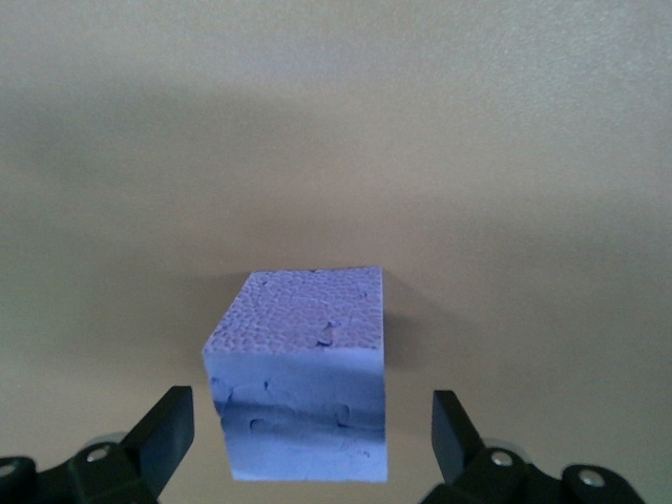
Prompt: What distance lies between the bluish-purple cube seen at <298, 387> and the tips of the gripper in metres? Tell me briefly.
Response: Approximately 0.041 meters.

